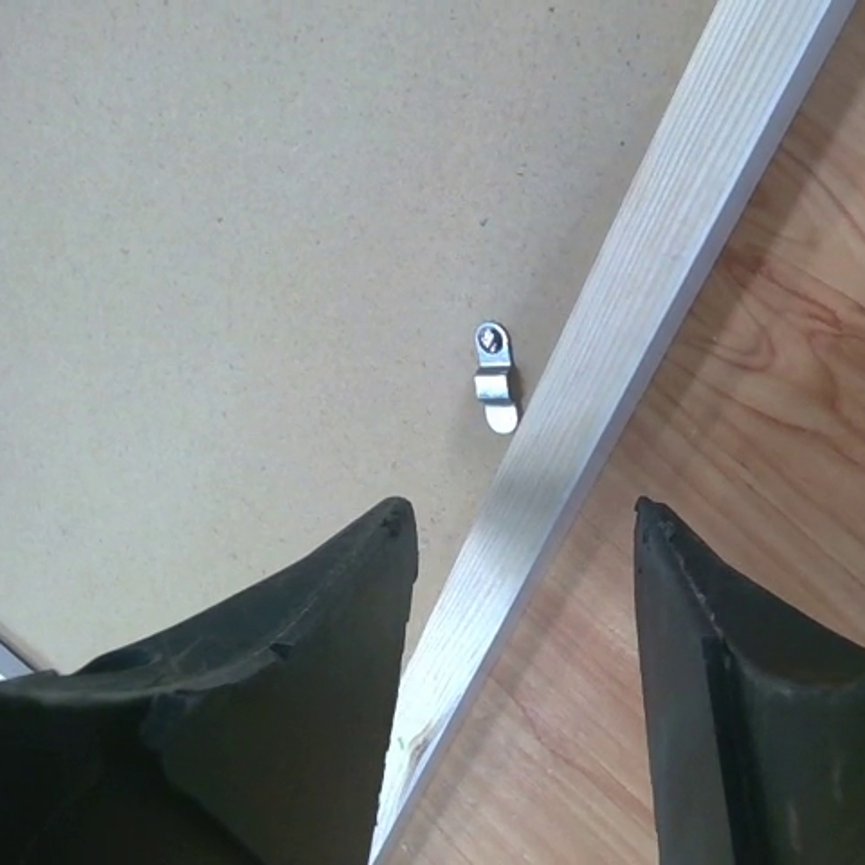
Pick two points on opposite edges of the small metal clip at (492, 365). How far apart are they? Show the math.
Actual size ≈ 2.4 cm
Edge pixels: (488, 321), (500, 432)
Size in pixels = sqrt((500 - 488)^2 + (432 - 321)^2) = 112 px
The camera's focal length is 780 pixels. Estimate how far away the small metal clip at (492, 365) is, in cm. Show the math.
Distance from the camera = focal length * actual size / size in pixels = 780 * 2.4 / 112 = 16.7 cm
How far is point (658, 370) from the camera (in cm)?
15.6
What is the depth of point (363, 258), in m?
0.167
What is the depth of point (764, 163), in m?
0.130
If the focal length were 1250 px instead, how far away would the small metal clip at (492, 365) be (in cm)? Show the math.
Distance from the camera = focal length * actual size / size in pixels = 1250 * 2.4 / 112 = 26.8 cm
